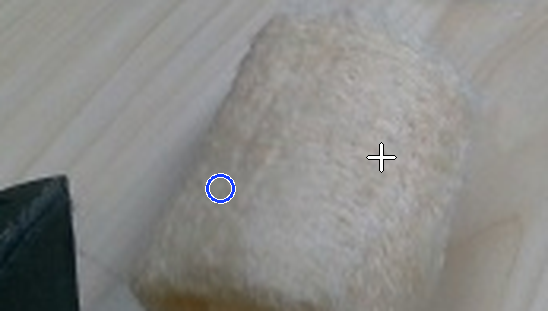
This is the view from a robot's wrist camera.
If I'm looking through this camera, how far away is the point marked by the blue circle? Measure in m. 0.143 m
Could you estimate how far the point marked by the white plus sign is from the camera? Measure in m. 0.146 m
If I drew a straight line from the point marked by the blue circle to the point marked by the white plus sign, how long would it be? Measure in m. 0.035 m
